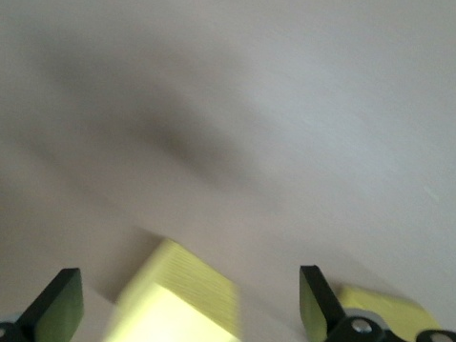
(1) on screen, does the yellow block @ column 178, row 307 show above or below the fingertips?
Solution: below
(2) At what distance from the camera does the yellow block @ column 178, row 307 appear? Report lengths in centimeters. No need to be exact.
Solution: about 22 cm
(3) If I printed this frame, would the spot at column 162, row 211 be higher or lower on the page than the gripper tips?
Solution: higher
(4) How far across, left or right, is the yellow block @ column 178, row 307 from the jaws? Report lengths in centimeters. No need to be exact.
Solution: left by 1 cm
